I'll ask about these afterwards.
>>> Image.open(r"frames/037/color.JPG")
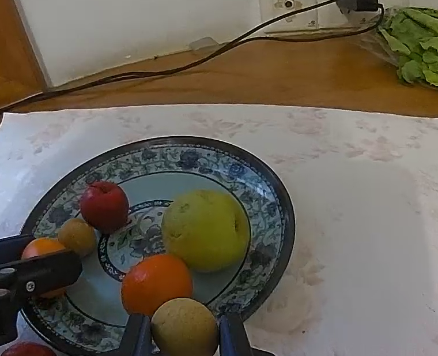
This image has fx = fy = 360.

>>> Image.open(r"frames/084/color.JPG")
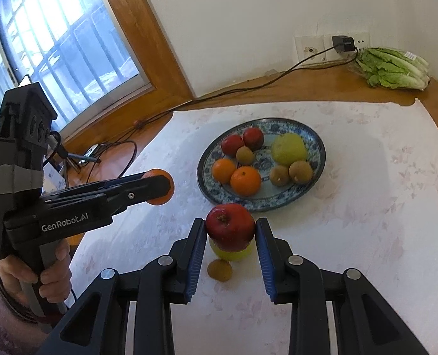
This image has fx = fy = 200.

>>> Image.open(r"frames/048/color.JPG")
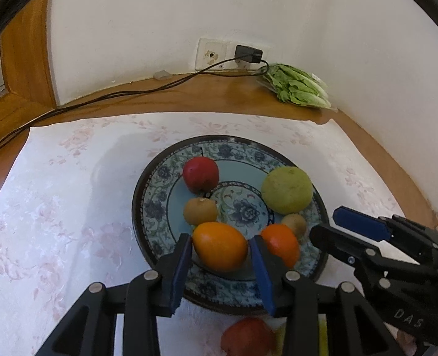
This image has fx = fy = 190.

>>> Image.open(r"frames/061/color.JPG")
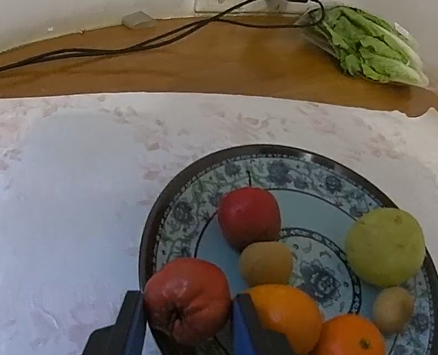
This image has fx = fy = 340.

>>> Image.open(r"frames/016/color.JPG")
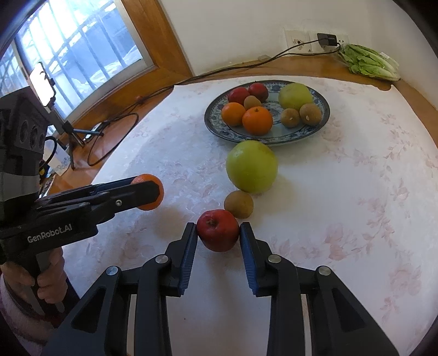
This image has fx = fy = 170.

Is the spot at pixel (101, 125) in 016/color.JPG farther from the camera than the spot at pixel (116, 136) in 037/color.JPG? Yes
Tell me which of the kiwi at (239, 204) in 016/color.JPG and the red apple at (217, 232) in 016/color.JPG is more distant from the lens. The kiwi
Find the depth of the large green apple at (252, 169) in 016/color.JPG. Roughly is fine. 13 centimetres
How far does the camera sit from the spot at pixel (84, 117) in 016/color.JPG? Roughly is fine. 51 centimetres
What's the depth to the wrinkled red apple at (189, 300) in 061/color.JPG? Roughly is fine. 11 centimetres
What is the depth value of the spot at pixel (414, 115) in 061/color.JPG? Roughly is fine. 40 centimetres
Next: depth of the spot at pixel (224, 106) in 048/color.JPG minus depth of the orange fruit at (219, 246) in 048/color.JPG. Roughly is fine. 21 centimetres
